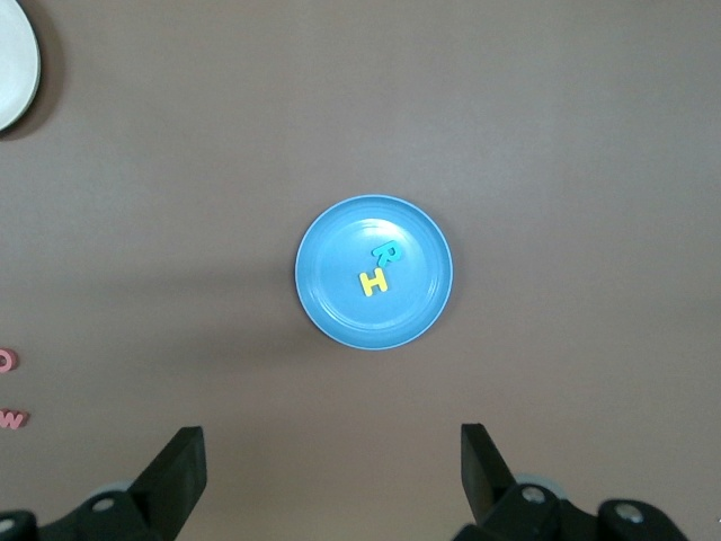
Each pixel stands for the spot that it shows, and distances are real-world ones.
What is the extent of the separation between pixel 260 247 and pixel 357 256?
0.127 m

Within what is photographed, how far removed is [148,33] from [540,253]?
1.858 feet

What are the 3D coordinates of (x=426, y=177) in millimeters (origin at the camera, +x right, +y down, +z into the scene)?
(81, -121, 554)

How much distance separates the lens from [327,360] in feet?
1.933

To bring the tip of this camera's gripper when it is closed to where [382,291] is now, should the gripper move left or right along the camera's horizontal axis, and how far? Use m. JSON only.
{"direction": "right", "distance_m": 0.036}

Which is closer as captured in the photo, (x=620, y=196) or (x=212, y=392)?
(x=620, y=196)

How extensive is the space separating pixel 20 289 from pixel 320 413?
17.26 inches

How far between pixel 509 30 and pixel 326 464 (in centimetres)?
61.7

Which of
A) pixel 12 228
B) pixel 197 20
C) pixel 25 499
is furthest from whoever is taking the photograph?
pixel 25 499

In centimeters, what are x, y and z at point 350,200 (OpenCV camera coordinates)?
(-1.5, -8.9, 53.4)

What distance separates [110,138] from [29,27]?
0.144 meters

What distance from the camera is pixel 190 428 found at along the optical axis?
146mm

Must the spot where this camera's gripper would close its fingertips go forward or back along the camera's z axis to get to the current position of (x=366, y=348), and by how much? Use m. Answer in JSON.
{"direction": "forward", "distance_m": 0.398}

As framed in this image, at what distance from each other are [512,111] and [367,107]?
0.591 feet

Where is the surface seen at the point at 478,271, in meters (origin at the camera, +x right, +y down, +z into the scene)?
(0.150, -0.002, 0.569)

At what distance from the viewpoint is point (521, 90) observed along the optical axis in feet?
1.765

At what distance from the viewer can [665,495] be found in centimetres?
61.1

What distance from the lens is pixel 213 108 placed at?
54.6 centimetres

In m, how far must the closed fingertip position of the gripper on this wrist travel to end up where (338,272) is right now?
0.405

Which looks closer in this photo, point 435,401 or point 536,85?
point 536,85

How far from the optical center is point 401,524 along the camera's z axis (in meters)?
0.623

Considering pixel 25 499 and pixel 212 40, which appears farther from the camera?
pixel 25 499

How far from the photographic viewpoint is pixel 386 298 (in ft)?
1.865

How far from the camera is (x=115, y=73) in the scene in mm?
542

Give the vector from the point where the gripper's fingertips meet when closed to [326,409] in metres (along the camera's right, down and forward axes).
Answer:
(-0.040, 0.129, 0.436)

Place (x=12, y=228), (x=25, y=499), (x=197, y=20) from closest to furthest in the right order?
(x=197, y=20)
(x=12, y=228)
(x=25, y=499)

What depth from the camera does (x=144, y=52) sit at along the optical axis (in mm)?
538
